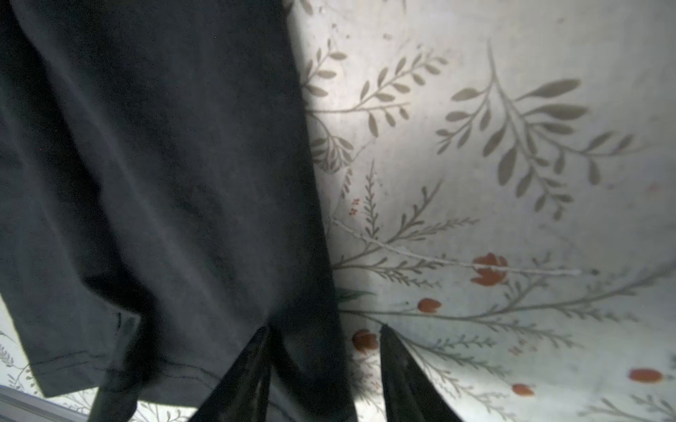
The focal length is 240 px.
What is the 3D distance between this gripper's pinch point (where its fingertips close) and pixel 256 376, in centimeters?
3.2

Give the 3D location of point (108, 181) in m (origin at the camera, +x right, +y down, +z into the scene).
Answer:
(-0.089, -0.009, 0.097)

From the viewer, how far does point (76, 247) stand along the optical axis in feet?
0.317

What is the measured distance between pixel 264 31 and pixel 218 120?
0.032m

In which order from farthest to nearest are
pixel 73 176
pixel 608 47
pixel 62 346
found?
1. pixel 62 346
2. pixel 73 176
3. pixel 608 47

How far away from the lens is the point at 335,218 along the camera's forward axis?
9.4 centimetres

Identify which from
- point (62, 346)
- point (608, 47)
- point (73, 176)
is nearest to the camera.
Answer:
point (608, 47)

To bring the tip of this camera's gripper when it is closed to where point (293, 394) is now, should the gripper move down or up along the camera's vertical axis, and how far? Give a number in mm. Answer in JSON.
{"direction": "down", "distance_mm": 27}

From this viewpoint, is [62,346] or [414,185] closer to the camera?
[414,185]

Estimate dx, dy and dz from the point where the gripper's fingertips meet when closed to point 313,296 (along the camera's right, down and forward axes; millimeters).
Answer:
(-4, -16, 1)

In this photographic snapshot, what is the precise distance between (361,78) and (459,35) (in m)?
0.031

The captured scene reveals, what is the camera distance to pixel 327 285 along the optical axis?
0.317 feet

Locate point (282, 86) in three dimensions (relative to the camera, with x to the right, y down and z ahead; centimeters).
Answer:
(-1.5, -3.9, 8.3)

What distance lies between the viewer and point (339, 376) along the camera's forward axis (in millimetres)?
102

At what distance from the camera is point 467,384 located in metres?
0.097

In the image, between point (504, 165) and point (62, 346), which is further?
point (62, 346)

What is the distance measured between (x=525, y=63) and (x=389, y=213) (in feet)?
0.187

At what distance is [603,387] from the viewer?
85 mm

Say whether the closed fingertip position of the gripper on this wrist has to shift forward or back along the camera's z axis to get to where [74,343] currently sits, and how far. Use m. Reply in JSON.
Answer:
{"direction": "forward", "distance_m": 0.037}

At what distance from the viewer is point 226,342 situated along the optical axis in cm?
11.1

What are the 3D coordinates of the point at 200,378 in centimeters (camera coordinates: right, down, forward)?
(-6.4, 8.3, 12.1)

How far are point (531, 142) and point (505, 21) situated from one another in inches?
1.31

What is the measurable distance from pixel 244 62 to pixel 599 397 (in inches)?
6.63

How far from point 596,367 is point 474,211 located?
68 mm

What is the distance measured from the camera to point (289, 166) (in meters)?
0.088

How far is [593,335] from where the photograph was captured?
81 millimetres
